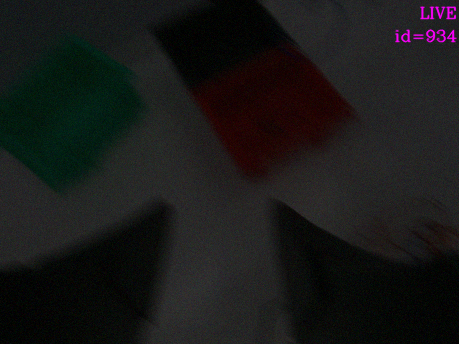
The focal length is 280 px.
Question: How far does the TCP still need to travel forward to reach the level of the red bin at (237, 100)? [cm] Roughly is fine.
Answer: 24 centimeters.

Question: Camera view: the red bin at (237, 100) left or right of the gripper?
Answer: Right.

